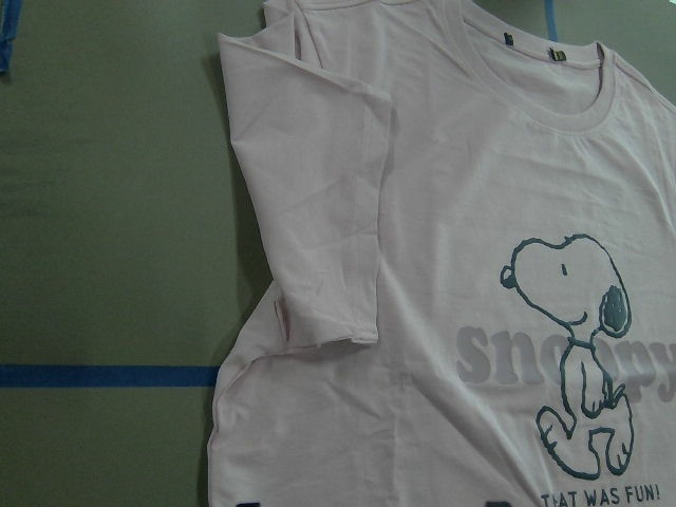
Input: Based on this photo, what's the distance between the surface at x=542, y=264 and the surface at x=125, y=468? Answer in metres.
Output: ~0.293m
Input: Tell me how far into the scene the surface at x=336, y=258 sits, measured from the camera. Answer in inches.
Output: ~11.5in
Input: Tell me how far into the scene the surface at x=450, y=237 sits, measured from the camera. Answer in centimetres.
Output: ~33.0cm
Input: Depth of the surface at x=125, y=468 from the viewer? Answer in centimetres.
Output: ~22.4cm
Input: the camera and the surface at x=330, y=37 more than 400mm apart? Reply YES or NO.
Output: NO
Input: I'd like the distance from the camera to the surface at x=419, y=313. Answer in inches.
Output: ~12.0in
